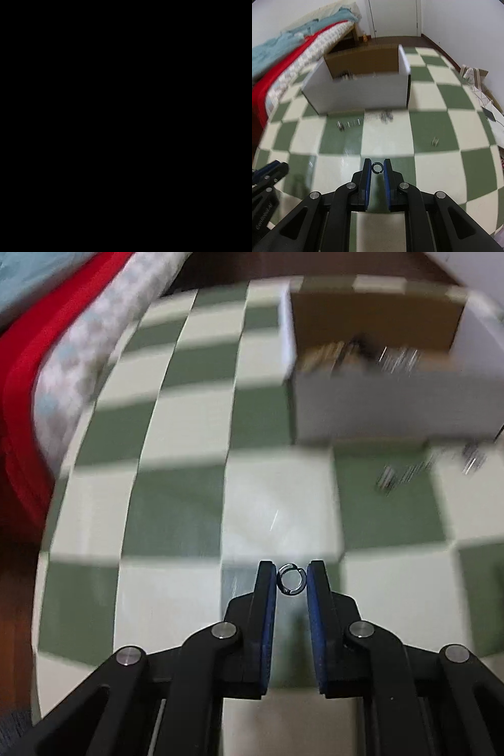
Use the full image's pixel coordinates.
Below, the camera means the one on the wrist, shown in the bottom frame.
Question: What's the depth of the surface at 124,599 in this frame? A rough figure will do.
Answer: 19 centimeters

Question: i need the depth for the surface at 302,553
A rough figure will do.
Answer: 19 centimeters

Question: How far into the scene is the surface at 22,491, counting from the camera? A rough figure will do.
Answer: 38 centimeters

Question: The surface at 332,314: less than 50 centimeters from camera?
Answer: yes

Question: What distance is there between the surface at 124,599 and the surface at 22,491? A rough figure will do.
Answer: 33 centimeters

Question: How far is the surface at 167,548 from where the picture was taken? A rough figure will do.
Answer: 21 centimeters

